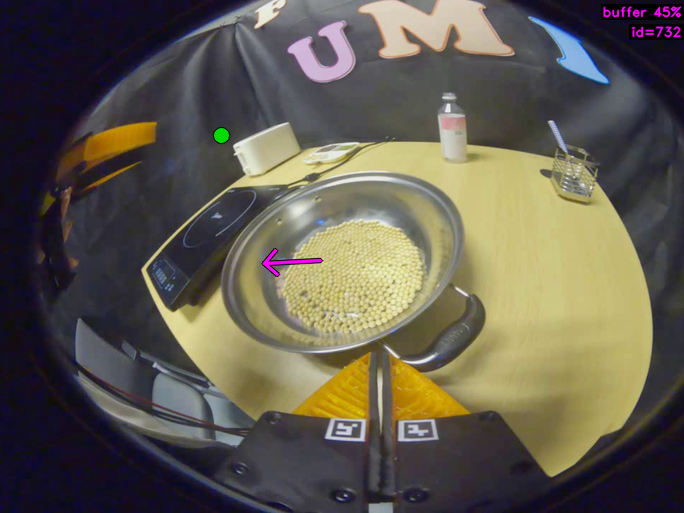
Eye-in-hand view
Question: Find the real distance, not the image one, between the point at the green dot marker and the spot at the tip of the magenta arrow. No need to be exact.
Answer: 75 centimeters

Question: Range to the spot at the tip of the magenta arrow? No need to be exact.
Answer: 31 centimeters

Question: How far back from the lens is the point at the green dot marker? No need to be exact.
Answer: 68 centimeters

